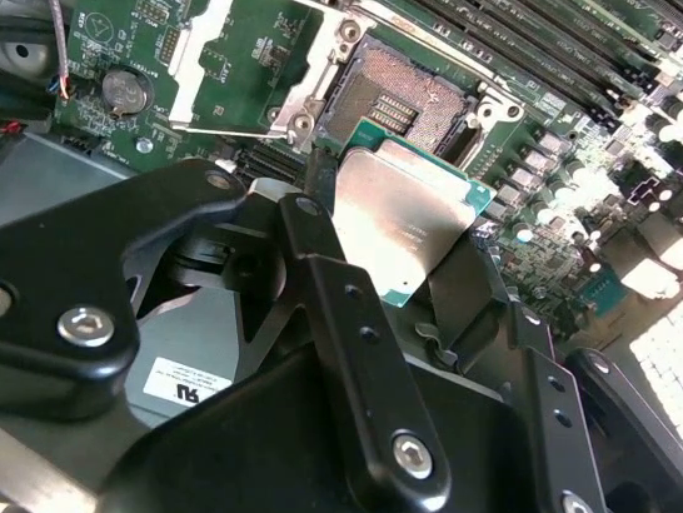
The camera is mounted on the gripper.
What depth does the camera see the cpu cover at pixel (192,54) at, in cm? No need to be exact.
17 centimetres
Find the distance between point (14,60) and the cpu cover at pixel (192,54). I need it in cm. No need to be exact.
13 centimetres
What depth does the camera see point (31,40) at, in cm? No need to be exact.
23 centimetres
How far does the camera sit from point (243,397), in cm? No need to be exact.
7 centimetres
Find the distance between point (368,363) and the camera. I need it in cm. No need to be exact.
7 centimetres
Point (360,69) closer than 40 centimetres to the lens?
Yes
